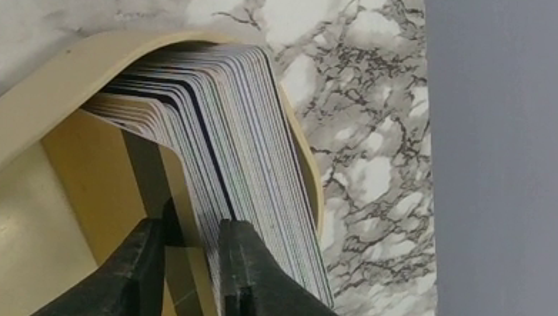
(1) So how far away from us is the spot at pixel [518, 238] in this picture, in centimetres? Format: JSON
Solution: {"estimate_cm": 33.7}
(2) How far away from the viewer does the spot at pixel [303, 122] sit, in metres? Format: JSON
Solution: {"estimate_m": 0.252}
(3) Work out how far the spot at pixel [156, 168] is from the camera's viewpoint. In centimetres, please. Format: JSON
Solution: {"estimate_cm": 14.4}
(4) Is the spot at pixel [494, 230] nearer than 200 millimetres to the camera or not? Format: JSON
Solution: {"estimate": false}
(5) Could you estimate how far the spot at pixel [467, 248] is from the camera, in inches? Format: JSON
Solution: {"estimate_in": 14.2}
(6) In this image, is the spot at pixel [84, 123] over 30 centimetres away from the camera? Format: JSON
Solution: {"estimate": false}
